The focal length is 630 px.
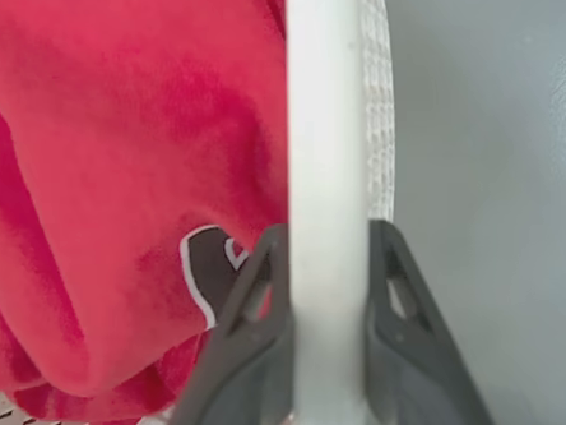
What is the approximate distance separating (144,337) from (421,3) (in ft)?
1.024

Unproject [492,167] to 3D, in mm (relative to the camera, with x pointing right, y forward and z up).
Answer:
(132, 389, 28)

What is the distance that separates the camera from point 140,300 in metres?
0.146

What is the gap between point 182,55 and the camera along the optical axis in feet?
0.453

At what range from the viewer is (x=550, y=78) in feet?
1.207

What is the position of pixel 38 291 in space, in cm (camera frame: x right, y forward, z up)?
(-5.9, 15.3, -1.9)

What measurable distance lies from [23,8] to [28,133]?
2.8 cm

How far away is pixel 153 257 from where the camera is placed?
0.471ft

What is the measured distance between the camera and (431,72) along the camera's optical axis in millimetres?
392

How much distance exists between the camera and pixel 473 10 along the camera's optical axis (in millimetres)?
377

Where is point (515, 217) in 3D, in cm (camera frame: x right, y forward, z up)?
(14.6, 38.8, -0.3)

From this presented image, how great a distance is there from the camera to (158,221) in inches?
5.53

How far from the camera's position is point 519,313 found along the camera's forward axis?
1.300 feet

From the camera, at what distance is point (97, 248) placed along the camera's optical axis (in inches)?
5.62
